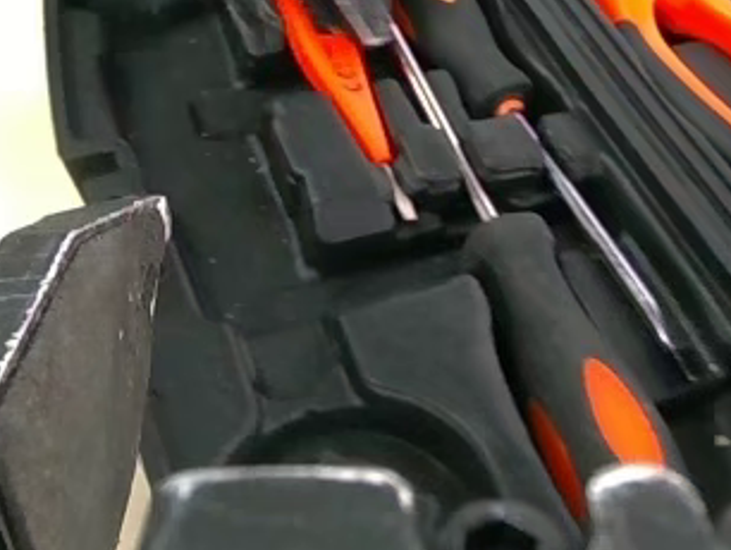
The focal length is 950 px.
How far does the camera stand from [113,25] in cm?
28.6

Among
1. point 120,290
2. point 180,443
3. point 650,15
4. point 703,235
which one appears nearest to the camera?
point 120,290

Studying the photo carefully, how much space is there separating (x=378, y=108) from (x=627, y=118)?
2.65 inches

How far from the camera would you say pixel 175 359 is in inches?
7.94

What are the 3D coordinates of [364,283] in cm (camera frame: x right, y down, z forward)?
(0.0, 0.2, 23.6)

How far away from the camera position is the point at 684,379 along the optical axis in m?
0.216

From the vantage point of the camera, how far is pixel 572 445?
196 millimetres

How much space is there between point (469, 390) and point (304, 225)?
2.52 inches

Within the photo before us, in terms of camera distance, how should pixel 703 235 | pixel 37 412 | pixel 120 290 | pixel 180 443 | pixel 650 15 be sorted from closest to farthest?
pixel 37 412
pixel 120 290
pixel 180 443
pixel 703 235
pixel 650 15

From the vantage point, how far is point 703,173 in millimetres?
238

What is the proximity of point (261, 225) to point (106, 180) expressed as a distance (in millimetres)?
42

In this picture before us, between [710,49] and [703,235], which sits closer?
[703,235]

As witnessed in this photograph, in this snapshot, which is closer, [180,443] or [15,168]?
[180,443]

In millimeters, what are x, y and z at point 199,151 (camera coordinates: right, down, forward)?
(-46, -35, 263)

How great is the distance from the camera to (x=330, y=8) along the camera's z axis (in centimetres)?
26.7

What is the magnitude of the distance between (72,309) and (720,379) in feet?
0.583

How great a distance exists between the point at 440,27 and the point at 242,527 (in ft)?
0.801

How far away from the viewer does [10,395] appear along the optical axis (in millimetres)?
63

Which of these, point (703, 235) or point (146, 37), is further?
point (146, 37)

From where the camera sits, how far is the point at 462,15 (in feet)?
0.909

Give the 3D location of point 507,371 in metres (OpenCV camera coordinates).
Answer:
(0.032, 0.021, 0.211)

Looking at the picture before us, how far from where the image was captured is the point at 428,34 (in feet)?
0.908

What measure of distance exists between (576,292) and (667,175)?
4.0cm
